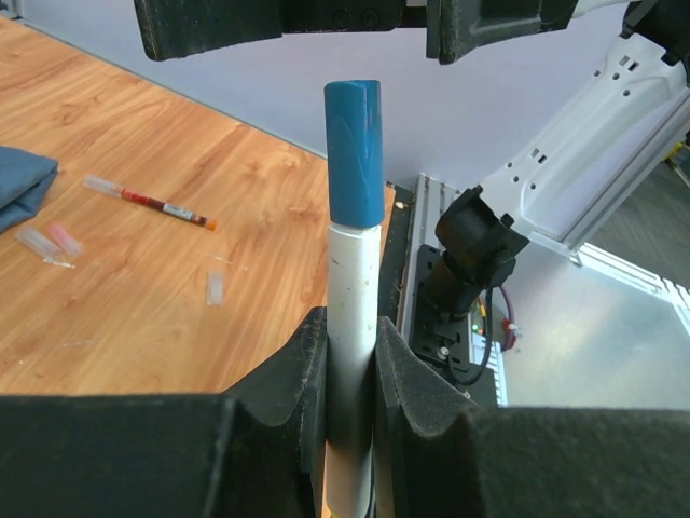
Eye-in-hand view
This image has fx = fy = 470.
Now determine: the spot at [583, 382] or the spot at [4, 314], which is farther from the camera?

the spot at [583, 382]

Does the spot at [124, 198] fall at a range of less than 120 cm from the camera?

yes

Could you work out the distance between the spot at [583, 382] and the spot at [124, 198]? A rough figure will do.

approx. 58 cm

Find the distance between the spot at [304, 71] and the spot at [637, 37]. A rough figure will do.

approx. 48 cm

